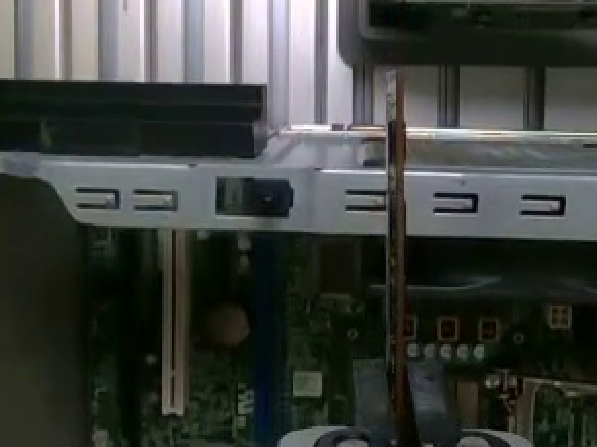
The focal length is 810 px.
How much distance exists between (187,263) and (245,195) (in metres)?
0.17

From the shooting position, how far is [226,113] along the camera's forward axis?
0.759ft

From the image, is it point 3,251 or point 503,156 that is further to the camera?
point 503,156

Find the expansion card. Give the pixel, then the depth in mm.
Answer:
[563, 3], 280 mm

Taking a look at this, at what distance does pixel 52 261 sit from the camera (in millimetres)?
343

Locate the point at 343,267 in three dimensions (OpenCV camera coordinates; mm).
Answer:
(21, 19, 368)

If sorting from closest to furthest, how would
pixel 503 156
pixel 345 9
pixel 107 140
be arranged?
pixel 107 140 → pixel 503 156 → pixel 345 9

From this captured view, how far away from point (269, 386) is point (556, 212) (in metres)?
0.21

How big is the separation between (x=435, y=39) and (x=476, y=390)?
0.16 metres

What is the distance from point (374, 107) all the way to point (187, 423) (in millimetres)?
168

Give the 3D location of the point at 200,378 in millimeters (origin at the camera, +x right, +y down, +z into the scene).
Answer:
(-44, 69, 380)

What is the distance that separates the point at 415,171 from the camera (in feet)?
0.68

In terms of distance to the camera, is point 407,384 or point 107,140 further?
point 107,140

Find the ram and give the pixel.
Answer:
(396, 253)

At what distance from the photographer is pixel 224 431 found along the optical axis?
0.38 meters

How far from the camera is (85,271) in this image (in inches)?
14.79

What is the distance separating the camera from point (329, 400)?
37.9 cm

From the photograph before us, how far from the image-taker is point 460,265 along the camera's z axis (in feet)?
0.73

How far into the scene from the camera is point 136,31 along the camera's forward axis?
0.37m
